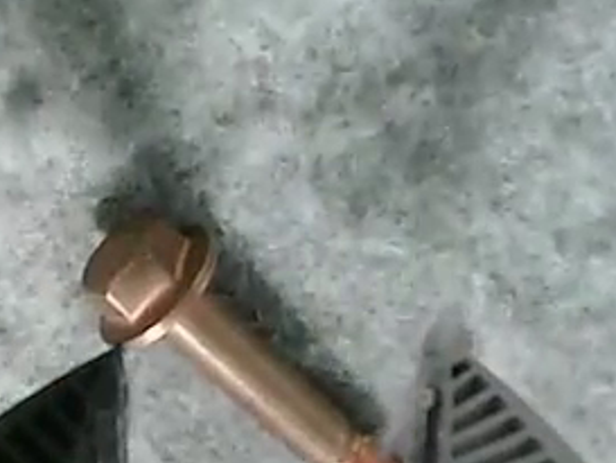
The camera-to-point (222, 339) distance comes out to 14 centimetres.
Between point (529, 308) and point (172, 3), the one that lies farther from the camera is point (529, 308).
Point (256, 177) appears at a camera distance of 14 centimetres.
